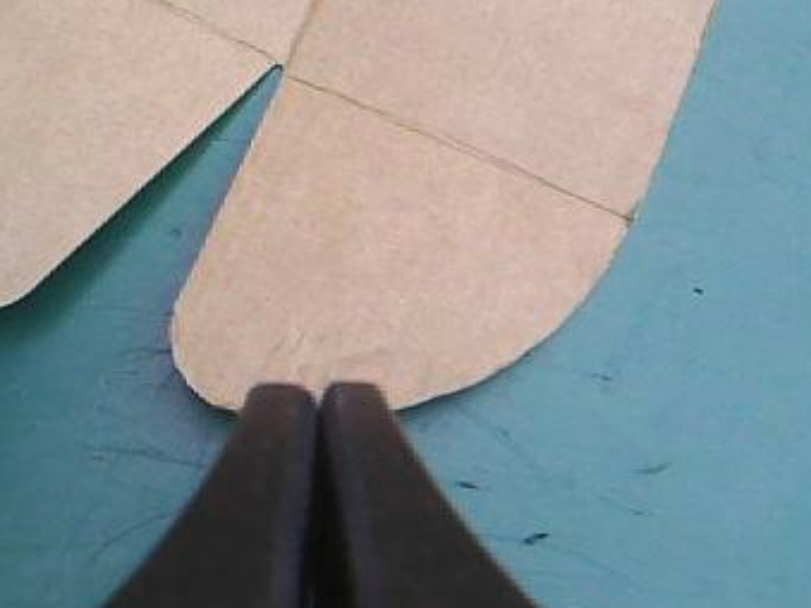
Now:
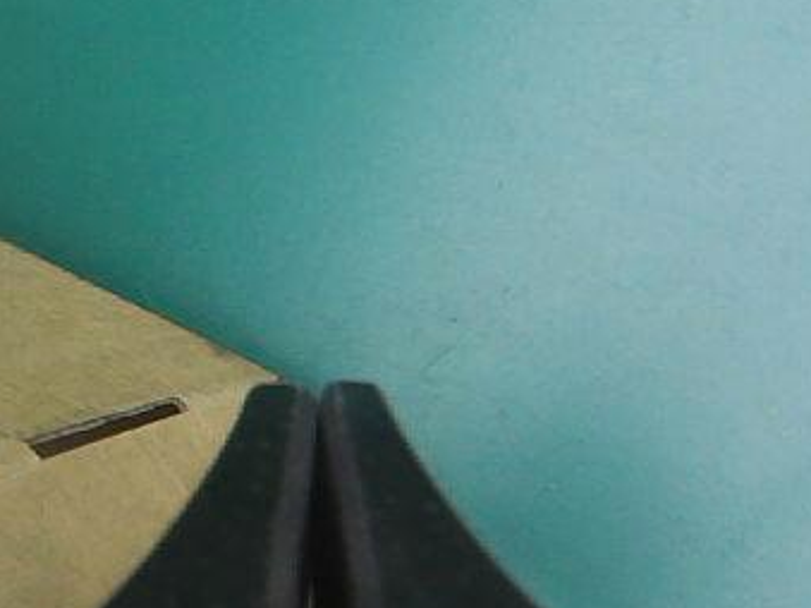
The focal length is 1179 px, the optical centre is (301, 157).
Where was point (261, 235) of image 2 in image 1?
out of view
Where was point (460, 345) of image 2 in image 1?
out of view
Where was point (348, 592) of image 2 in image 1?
on the gripper
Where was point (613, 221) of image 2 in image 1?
out of view
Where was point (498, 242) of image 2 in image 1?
out of view
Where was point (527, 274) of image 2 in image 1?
out of view
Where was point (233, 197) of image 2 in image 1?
out of view
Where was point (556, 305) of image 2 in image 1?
out of view
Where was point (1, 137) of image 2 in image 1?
out of view
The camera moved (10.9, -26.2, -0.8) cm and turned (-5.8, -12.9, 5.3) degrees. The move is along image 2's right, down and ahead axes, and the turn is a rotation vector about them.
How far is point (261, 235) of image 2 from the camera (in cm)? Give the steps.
Match in image 1: out of view, so can't triangulate
Estimated depth: about 34.2 cm
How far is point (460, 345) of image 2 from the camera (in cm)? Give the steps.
Match in image 1: out of view, so can't triangulate
Estimated depth: about 32.2 cm
